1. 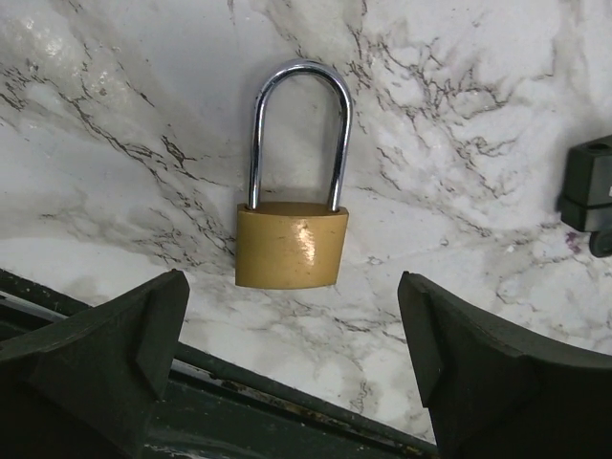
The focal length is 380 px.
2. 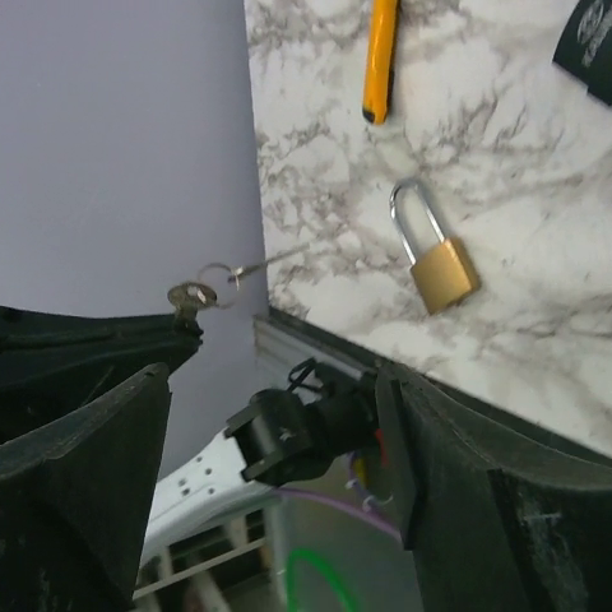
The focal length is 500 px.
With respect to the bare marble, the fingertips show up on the left side of the frame.
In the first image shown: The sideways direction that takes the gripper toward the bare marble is left.
